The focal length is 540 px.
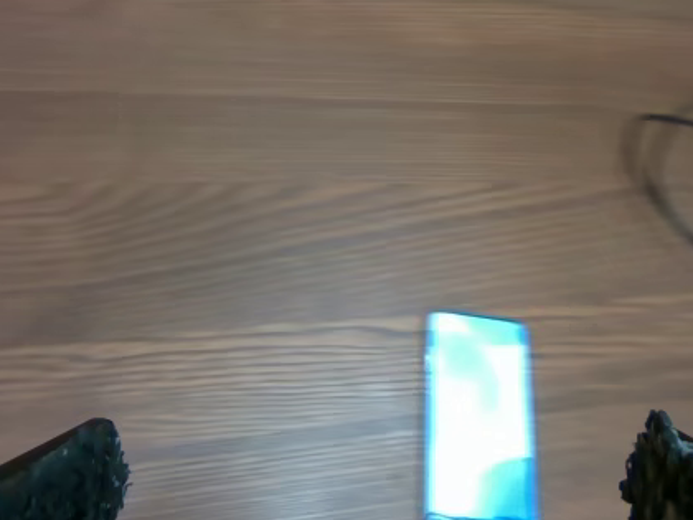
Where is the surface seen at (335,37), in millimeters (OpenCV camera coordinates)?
(-10, -216, 521)

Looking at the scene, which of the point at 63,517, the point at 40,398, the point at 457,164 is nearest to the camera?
the point at 63,517

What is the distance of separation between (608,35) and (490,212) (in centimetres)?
32.4

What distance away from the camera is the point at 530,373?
399mm

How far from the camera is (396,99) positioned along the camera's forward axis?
49.8 cm

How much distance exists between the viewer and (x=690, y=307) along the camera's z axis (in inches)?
17.93

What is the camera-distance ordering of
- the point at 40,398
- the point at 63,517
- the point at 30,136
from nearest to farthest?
the point at 63,517 → the point at 40,398 → the point at 30,136

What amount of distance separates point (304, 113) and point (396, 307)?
19.2 cm

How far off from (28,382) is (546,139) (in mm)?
469

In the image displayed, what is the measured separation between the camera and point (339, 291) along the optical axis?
40.3 centimetres

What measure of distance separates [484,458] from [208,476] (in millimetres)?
179

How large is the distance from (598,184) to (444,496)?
0.329 metres

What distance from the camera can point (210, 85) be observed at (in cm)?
46.7

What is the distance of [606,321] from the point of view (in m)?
0.433

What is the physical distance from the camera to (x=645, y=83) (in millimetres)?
582

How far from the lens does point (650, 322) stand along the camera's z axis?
441 mm

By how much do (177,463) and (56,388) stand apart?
8.7 centimetres

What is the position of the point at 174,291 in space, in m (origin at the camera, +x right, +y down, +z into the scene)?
(-0.118, 0.022, 0.381)

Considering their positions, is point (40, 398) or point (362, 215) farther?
point (362, 215)

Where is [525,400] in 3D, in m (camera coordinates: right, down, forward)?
(0.130, 0.102, 0.380)

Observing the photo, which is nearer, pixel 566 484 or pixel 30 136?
pixel 566 484

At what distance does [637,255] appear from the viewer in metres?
0.470

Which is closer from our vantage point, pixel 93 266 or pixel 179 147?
pixel 93 266
